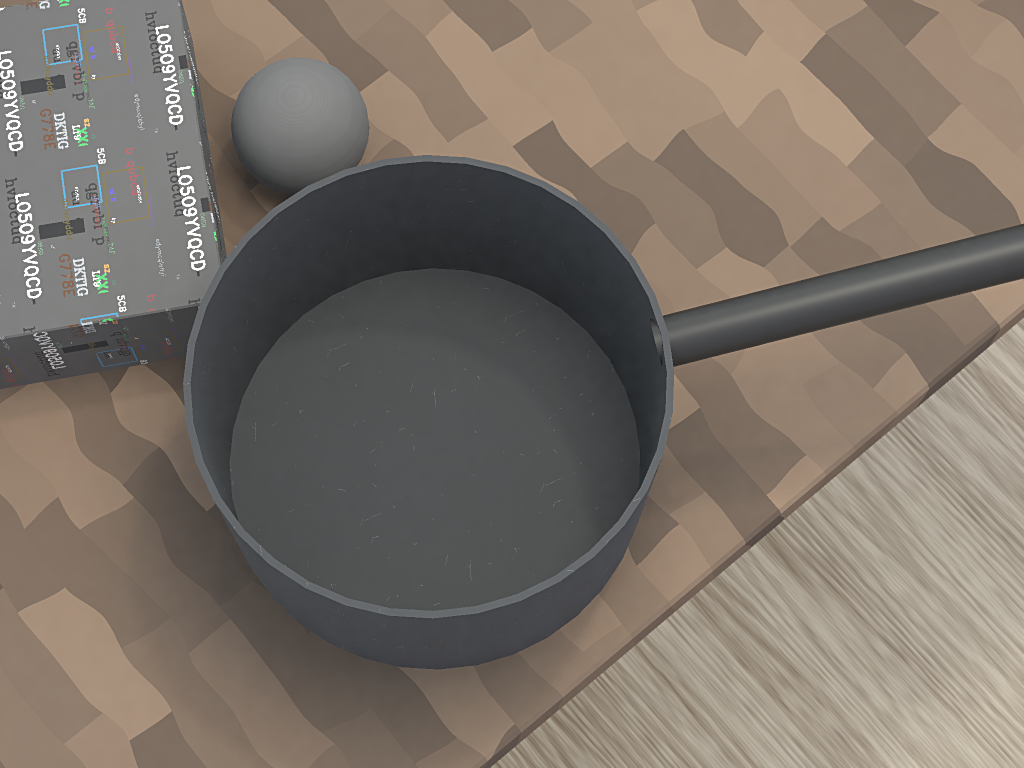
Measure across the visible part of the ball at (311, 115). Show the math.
Physical size ≈ 6.3 cm
Edge pixels: (236, 150), (360, 93)
Size in the image = √((360 − 236)² + (150 − 93)²) = 136 px
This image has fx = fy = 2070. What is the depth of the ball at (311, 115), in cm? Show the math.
Depth = focal length × physical size ÷ size in the image = 2070 × 6.3 ÷ 136 = 95.9 cm
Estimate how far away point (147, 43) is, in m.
0.953
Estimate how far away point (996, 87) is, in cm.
102.0
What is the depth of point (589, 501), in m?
0.943
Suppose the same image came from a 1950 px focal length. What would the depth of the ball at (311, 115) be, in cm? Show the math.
Depth = focal length × physical size ÷ size in the image = 1950 × 6.3 ÷ 136 = 90.3 cm
